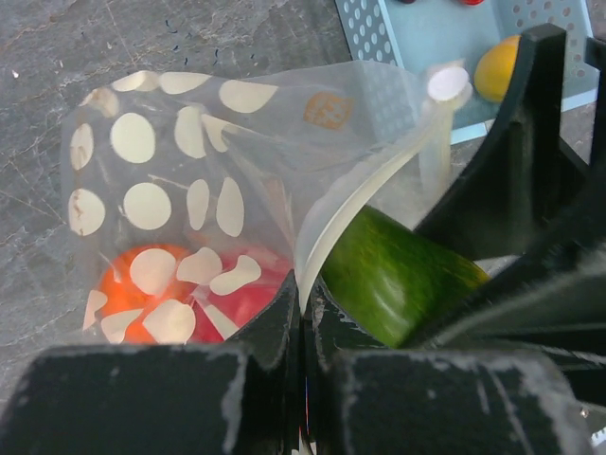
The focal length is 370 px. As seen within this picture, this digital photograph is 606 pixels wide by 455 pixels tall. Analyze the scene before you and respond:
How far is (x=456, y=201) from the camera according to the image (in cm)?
16.4

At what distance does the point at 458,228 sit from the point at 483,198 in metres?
0.019

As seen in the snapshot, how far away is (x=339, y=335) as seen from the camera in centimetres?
8.3

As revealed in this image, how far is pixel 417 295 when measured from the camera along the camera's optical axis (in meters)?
0.145

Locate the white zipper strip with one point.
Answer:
[361,200]

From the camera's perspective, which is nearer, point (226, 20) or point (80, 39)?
point (80, 39)

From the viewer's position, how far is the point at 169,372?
0.106 ft

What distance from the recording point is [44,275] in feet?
0.947

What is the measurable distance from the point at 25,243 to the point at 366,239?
0.277m

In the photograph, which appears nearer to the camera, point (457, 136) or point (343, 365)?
point (343, 365)

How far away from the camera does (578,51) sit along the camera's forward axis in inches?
13.91

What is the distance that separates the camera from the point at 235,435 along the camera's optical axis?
0.101 feet

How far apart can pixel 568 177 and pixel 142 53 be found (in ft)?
1.047

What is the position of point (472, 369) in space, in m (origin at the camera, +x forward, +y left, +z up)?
(0.032, -0.014, -0.013)

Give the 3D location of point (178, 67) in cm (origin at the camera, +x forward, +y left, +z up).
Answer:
(31.6, 11.2, 13.7)

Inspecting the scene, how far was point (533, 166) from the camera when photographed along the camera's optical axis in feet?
0.495

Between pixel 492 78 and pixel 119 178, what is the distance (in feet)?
1.183

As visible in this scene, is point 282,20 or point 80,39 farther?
point 282,20
